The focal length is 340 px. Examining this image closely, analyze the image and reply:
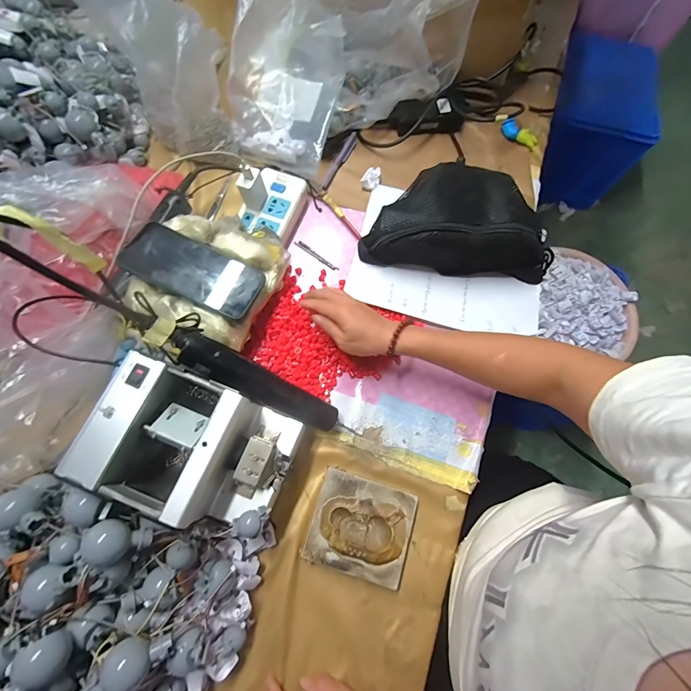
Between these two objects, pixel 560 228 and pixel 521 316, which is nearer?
pixel 521 316

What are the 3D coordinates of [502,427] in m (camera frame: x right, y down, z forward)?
(0.598, 0.314, 1.282)

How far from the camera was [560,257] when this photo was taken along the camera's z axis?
909 millimetres

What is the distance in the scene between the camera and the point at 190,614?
0.35m

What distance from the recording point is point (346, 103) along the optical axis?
1.920 feet

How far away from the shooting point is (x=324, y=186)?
57.1cm

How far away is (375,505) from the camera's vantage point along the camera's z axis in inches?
16.11

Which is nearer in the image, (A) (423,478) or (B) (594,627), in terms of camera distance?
(B) (594,627)

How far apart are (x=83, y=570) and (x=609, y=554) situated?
41.6 cm

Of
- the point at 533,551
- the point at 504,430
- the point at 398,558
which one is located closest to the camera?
the point at 533,551

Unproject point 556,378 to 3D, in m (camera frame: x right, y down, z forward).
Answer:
(0.217, 0.034, 0.345)

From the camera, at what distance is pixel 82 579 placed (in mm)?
301

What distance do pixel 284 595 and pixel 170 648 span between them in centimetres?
13.4

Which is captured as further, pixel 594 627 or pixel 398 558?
pixel 398 558

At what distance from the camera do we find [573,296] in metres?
0.82

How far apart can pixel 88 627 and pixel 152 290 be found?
1.139 ft

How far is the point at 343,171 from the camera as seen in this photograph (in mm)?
587

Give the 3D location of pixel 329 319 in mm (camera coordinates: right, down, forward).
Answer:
(-19, -33, 418)

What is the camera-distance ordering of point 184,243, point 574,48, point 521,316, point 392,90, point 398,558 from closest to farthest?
point 398,558, point 184,243, point 521,316, point 392,90, point 574,48

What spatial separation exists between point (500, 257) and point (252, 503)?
0.47 meters

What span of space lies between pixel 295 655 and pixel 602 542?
1.228 ft

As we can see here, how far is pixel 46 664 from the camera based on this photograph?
0.910 feet

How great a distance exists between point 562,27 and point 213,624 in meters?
1.27
